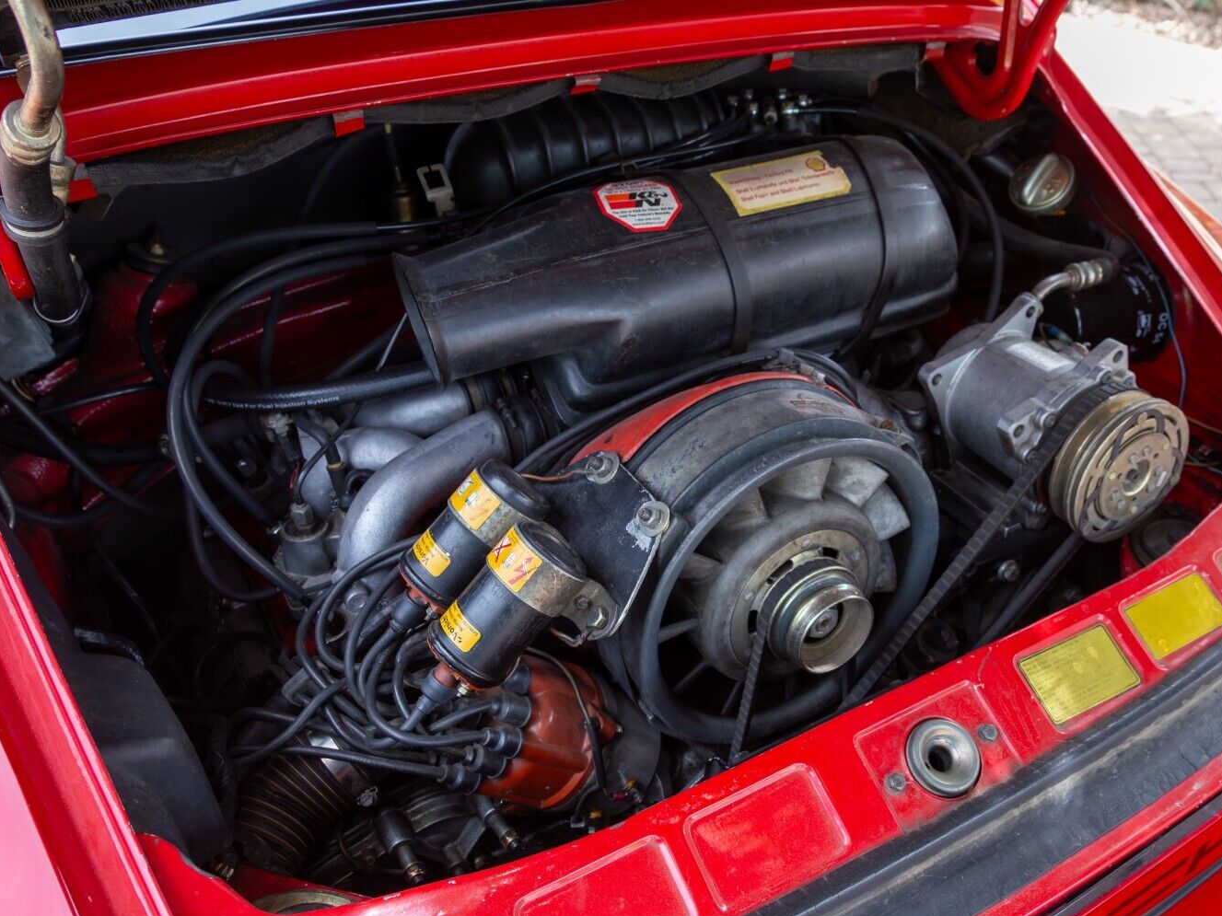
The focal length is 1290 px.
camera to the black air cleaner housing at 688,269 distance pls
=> 111.5 cm.
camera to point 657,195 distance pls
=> 115.2 cm.
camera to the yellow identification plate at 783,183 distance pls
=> 119.4 cm.
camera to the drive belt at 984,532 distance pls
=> 112.8 cm.
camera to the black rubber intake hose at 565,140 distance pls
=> 121.0 cm.
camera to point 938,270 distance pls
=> 126.3 cm.
